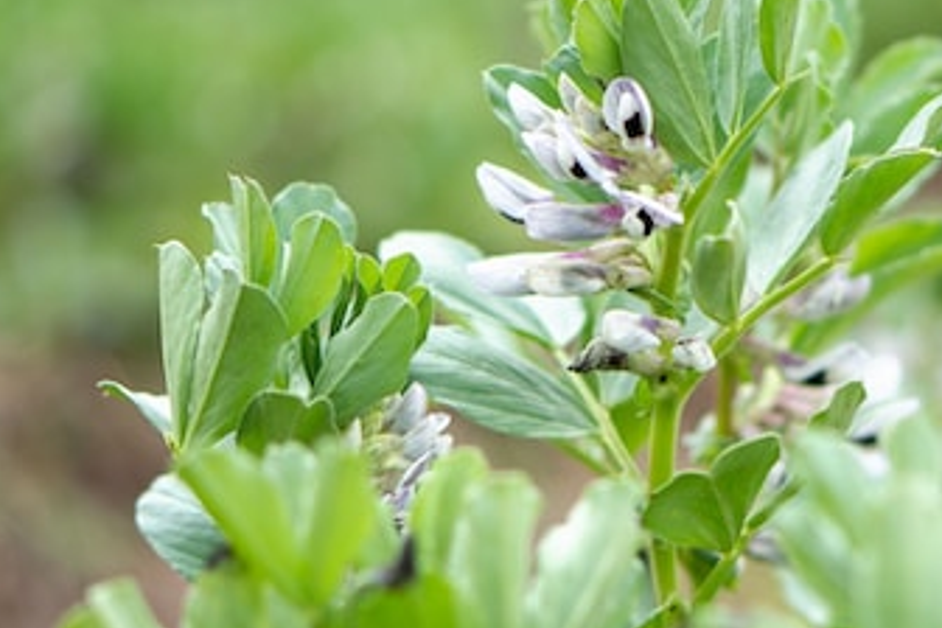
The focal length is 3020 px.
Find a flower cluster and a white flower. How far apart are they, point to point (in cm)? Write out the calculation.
Flower cluster: at (592, 220), depth ~ 58.7 cm
White flower: at (562, 270), depth ~ 58.7 cm
Gap in the image plane ~ 1.1 cm
Depth gap = 58.7 - 58.7 = 0.0 cm
Straight-line distance = sqrt(gap in the image plane**2 + depth gap**2) = sqrt(1.1**2 + 0.0**2) = 1.1 cm
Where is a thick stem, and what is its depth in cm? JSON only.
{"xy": [665, 581], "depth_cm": 63.2}
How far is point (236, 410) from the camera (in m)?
0.581
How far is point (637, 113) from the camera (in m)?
0.579
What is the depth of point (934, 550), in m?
0.500
